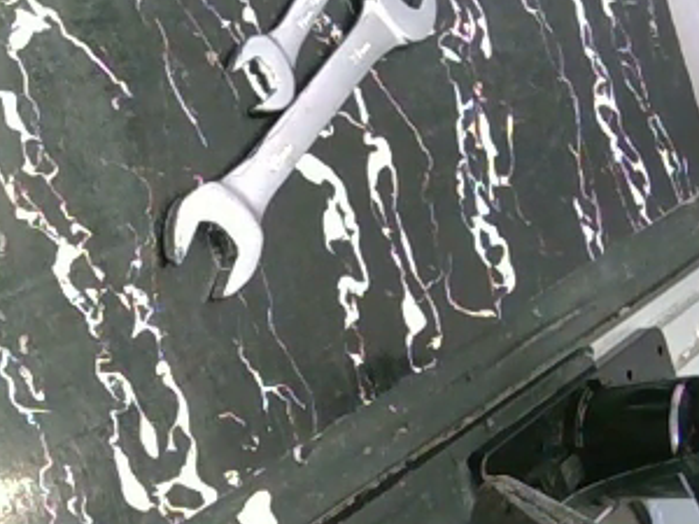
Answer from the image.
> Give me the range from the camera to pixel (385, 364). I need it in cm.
approximately 46.9 cm
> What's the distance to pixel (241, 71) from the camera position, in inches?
approximately 17.1 in
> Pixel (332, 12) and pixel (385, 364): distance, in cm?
approximately 16.4 cm
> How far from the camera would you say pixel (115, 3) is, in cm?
approximately 39.3 cm
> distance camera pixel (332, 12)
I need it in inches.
approximately 19.1 in
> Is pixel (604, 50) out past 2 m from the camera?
no
